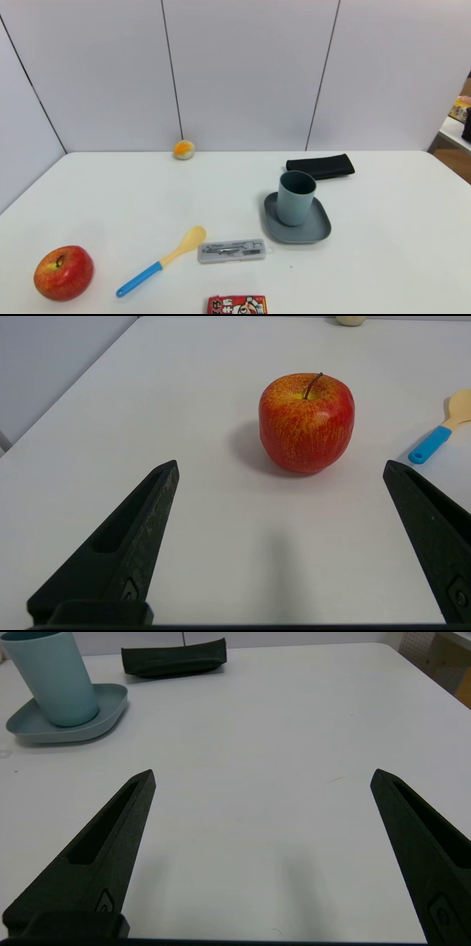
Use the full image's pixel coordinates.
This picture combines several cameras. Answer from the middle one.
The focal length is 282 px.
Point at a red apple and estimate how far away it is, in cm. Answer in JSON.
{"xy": [306, 423], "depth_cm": 19.7}
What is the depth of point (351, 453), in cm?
26.5
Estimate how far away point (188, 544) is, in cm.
19.7
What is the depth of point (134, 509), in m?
0.09
